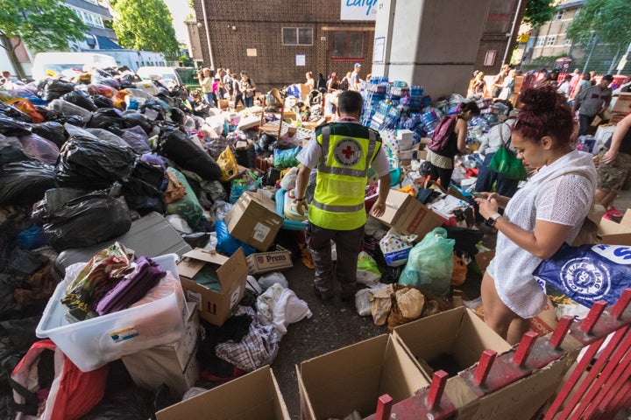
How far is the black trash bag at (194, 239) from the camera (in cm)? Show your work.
Edges: (181, 236), (210, 235)
Real size ≈ 27.2 cm
Size in the image = sqrt((210 - 181)^2 + (236 - 235)^2) = 29 px
Focal length ≈ 290 px
Depth = focal length * real size / size in the image = 290 * 27.2 / 29 = 272.0 cm
